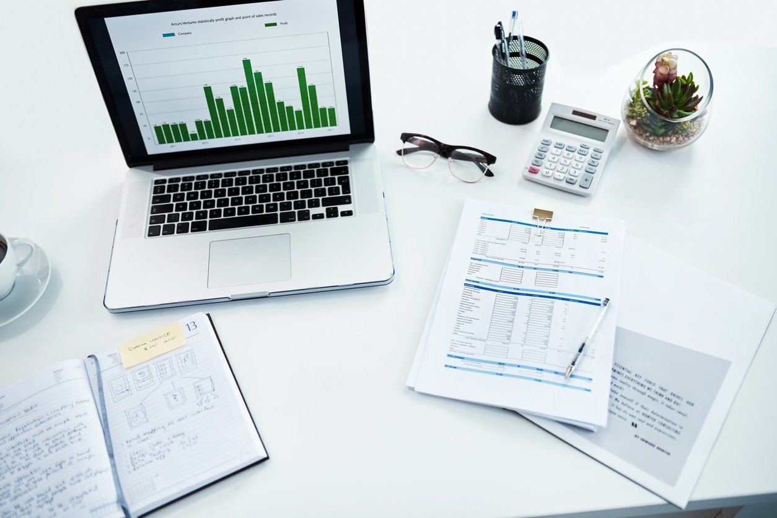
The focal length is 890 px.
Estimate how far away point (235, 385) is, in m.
1.070
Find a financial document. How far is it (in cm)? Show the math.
Pixel: (525, 314)
Endpoints: (493, 404), (559, 214)
Span in pixels = √((559 - 493)² + (404 - 214)²) = 201 px
Real span ≈ 24.9 cm
Distance = focal length × real span / span in pixels = 890 × 24.9 / 201 = 110.3 cm
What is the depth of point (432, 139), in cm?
126.6
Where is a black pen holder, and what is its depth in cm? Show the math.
Pixel: (518, 82)
Endpoints: (509, 124), (528, 36)
Span in pixels = √((528 - 509)² + (124 - 36)²) = 90 px
Real span ≈ 12.7 cm
Distance = focal length × real span / span in pixels = 890 × 12.7 / 90 = 125.6 cm
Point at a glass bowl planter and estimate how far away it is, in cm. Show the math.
Pixel: (661, 124)
Endpoints: (638, 143), (703, 60)
Span in pixels = √((703 - 638)² + (143 - 60)²) = 105 px
Real span ≈ 14.6 cm
Distance = focal length × real span / span in pixels = 890 × 14.6 / 105 = 123.8 cm
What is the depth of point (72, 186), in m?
1.263
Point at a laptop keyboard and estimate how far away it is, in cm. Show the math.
Pixel: (250, 197)
Endpoints: (150, 210), (349, 186)
Span in pixels = √((349 - 150)² + (210 - 186)²) = 200 px
Real span ≈ 27.1 cm
Distance = focal length × real span / span in pixels = 890 × 27.1 / 200 = 120.6 cm
